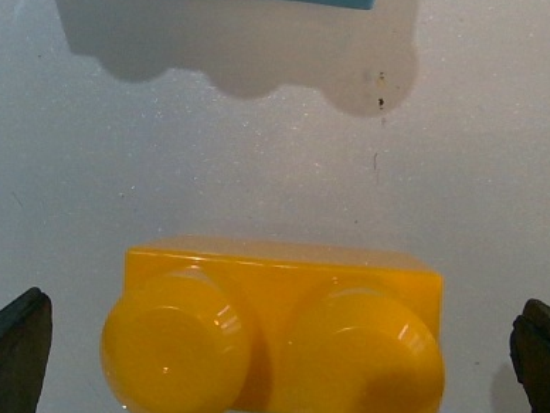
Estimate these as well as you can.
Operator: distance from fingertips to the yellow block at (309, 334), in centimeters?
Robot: Looks like 1.2 centimeters.
